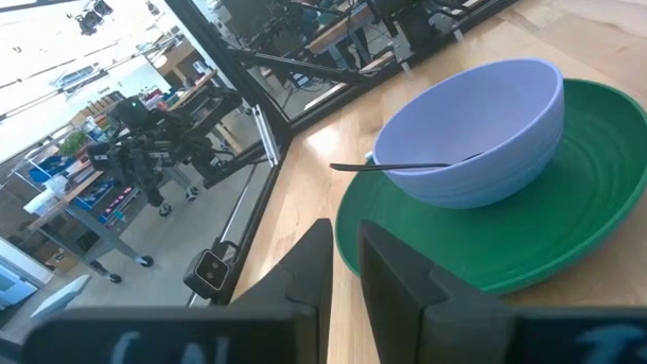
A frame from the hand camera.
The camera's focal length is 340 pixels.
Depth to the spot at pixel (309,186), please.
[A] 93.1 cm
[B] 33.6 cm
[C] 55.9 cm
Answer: [C] 55.9 cm
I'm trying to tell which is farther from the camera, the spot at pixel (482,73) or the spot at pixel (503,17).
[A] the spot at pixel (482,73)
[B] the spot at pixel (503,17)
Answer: [B] the spot at pixel (503,17)
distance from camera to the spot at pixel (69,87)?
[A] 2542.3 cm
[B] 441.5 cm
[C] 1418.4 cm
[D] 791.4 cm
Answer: [B] 441.5 cm
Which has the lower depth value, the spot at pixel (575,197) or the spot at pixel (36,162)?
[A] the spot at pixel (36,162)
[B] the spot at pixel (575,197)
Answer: [B] the spot at pixel (575,197)
